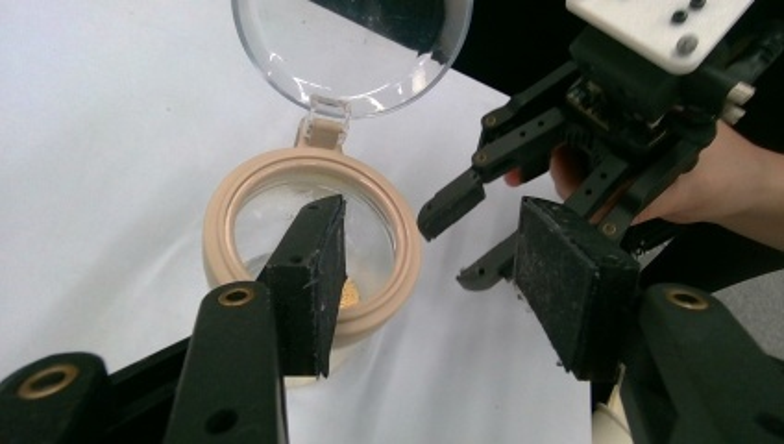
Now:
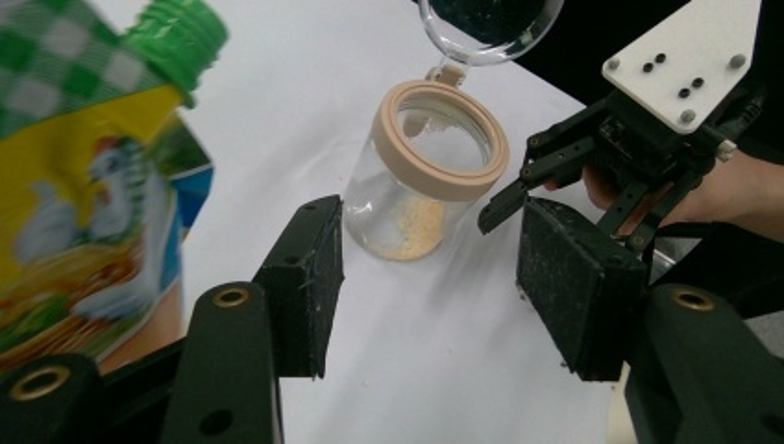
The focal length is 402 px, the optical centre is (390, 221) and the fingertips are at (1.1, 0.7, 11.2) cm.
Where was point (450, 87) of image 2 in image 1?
[327, 153]
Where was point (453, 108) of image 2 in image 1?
[337, 181]
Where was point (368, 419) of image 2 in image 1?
out of view
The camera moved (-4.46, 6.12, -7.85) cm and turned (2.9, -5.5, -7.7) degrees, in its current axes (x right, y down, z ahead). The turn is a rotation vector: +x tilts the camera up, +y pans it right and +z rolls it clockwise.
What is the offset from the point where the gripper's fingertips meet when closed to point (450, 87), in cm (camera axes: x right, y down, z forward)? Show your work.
In image 1: (327, 153)
Lens distortion: small
Without the rotation = (327, 153) rotated by (-2.9, 5.5, 7.7) degrees = (374, 169)
Disparity in y = 169 - 87 = 82 px
Pixels from centre = 169 - 221 = -52 px
Depth = (focal length * move down - pixels from centre * move ahead) / disparity = (402 * 6.12 - (-52) * (-7.85)) / 82 = (2460.24 - 408.2) / 82 = 2052.04 / 82 = 25.0 cm
Right of the camera = (x - centre x) * depth / focal length = (450 - 390) * 25.0 / 402 = 3.7 cm
Down from the camera = (y - centre y) * depth / focal length = (87 - 221) * 25.0 / 402 = -8.3 cm
Offset = (right, down, depth) - fingertips = (3.7, -8.3, 25.0) - (1.1, 0.7, 11.2) = (2.6, -9.0, 13.8) cm
Between the fingers? no
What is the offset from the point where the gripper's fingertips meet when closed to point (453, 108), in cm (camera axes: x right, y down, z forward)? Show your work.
In image 1: (337, 181)
Lens distortion: small
Without the rotation = (337, 181) rotated by (-2.9, 5.5, 7.7) degrees = (380, 198)
Disparity in y = 198 - 108 = 90 px
Pixels from centre = 198 - 221 = -23 px
Depth = (focal length * move down - pixels from centre * move ahead) / disparity = (402 * 6.12 - (-23) * (-7.85)) / 90 = (2460.24 - 180.55) / 90 = 2279.69 / 90 = 25.3 cm
Right of the camera = (x - centre x) * depth / focal length = (453 - 390) * 25.3 / 402 = 4.0 cm
Down from the camera = (y - centre y) * depth / focal length = (108 - 221) * 25.3 / 402 = -7.1 cm
Offset = (right, down, depth) - fingertips = (4.0, -7.1, 25.3) - (1.1, 0.7, 11.2) = (2.9, -7.8, 14.1) cm
Between the fingers? no
